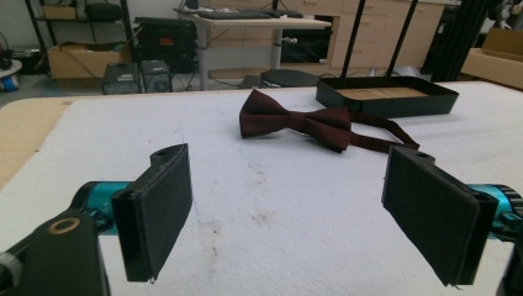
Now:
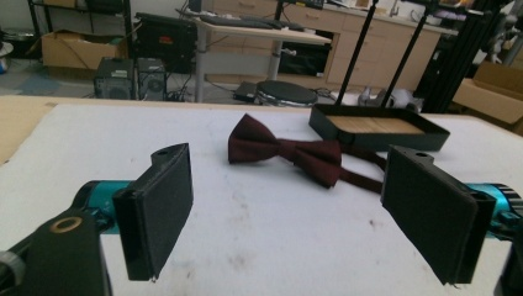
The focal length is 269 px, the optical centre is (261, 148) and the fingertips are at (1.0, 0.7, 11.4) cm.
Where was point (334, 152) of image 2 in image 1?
[343, 118]
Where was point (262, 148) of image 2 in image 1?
[272, 120]
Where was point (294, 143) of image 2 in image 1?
[303, 113]
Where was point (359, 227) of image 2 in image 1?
[373, 183]
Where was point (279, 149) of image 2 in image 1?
[288, 119]
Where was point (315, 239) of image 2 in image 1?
[331, 196]
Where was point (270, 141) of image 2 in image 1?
[280, 112]
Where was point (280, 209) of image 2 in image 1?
[295, 172]
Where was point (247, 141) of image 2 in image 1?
[257, 114]
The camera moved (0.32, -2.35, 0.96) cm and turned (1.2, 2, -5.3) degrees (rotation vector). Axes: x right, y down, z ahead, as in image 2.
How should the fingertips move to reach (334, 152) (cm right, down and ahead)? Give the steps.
Match in image 1: (343, 118)
Lens distortion: small
Without the rotation = (343, 118) rotated by (-1.2, -2, 5.3) degrees = (335, 131)
Shift in y = 131 - 152 = -21 px
Pixels from centre = 131 - 148 = -17 px
Depth = (focal length * move down - pixels from centre * move ahead) / shift = (269 * (-2.35) - (-17) * 0.96) / (-21) = (-632.15 - (-16.32)) / (-21) = -615.83 / (-21) = 29.3 cm
Right of the camera = (x - centre x) * depth / focal length = (334 - 261) * 29.3 / 269 = 8.0 cm
Down from the camera = (y - centre y) * depth / focal length = (152 - 148) * 29.3 / 269 = 0.4 cm
Offset = (right, down, depth) - fingertips = (8.0, 0.4, 29.3) - (1.0, 0.7, 11.4) = (7.0, -0.3, 17.9) cm
Is that point where the fingertips would close? no
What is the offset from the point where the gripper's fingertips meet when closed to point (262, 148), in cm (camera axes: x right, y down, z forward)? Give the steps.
Match in image 1: (272, 120)
Lens distortion: small
Without the rotation = (272, 120) rotated by (-1.2, -2, 5.3) degrees = (265, 126)
Shift in y = 126 - 148 = -22 px
Pixels from centre = 126 - 148 = -22 px
Depth = (focal length * move down - pixels from centre * move ahead) / shift = (269 * (-2.35) - (-22) * 0.96) / (-22) = (-632.15 - (-21.12)) / (-22) = -611.03 / (-22) = 27.8 cm
Right of the camera = (x - centre x) * depth / focal length = (262 - 261) * 27.8 / 269 = 0.1 cm
Down from the camera = (y - centre y) * depth / focal length = (148 - 148) * 27.8 / 269 = 0.0 cm
Offset = (right, down, depth) - fingertips = (0.1, 0.0, 27.8) - (1.0, 0.7, 11.4) = (-0.9, -0.7, 16.4) cm
Is that point where the fingertips would close? no
